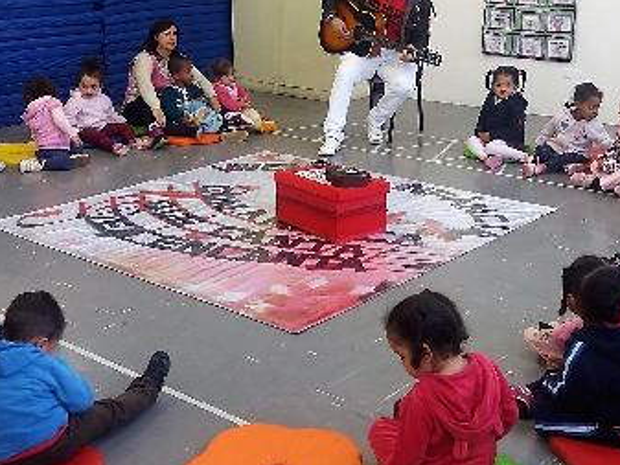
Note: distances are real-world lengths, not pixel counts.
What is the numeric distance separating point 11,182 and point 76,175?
0.42 metres

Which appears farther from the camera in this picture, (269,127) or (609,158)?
(269,127)

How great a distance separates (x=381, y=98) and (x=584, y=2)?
6.37 feet

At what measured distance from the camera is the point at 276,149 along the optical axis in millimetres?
7102

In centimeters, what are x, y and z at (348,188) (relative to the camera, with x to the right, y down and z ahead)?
(21, -24, 512)

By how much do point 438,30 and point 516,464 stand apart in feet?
20.5

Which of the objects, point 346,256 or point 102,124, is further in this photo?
point 102,124

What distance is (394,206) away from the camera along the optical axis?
5.72 metres

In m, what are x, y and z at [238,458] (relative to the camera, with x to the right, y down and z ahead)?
(-0.23, 0.71, 3.08)

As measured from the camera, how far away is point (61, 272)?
15.4 feet

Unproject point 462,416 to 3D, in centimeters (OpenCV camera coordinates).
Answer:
(41, 49, 264)

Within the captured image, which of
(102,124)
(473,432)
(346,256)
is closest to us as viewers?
(473,432)

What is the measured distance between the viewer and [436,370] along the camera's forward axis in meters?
2.66

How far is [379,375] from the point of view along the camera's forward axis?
3.67 metres

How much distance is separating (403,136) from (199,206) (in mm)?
2368

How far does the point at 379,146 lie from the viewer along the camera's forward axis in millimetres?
7234

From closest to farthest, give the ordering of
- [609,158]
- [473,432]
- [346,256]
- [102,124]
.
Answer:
[473,432], [346,256], [609,158], [102,124]

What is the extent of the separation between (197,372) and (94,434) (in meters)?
0.65

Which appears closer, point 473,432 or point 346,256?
point 473,432

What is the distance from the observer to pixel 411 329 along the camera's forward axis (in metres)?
2.60

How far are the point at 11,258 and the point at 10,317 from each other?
82.2 inches

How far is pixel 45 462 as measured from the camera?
299 centimetres

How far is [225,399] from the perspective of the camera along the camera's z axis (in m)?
3.51
